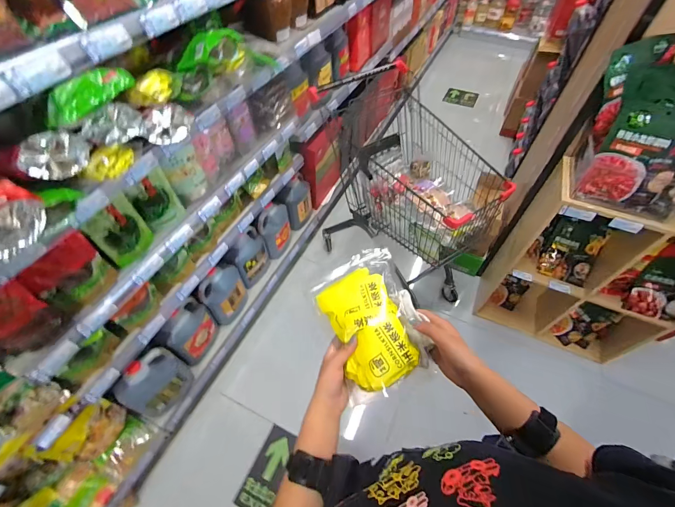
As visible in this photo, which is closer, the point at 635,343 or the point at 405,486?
the point at 405,486

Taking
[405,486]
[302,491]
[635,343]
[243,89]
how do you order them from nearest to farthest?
[405,486] < [302,491] < [243,89] < [635,343]

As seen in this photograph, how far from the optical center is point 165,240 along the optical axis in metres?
0.961

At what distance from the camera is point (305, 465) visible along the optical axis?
0.427 m

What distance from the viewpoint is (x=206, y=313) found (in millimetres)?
1290

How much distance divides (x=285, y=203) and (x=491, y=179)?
3.121 ft

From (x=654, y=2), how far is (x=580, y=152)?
0.398 m

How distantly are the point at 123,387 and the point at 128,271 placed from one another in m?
0.452

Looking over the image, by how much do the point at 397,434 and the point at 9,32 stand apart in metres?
1.857

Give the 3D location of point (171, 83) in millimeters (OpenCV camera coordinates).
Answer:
(-402, -412, 765)

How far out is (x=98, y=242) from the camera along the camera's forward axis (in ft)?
2.588

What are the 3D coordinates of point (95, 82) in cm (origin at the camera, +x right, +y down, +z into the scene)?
(-44.6, -31.5, 58.3)

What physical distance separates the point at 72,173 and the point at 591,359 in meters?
2.184

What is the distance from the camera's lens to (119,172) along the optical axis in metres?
0.697

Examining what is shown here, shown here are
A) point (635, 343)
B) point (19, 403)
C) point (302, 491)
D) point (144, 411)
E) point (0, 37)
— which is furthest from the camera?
point (635, 343)

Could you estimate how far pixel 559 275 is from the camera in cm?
133.8

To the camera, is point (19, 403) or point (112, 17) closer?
point (112, 17)

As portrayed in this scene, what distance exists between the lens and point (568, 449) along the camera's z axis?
1.230 ft

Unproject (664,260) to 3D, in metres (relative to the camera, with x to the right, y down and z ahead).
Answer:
(1.162, 0.024, 1.123)

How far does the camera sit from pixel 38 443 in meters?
0.864

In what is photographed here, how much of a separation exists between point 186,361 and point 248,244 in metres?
0.545

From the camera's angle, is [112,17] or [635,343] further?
[635,343]

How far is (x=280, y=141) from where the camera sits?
1.345 metres
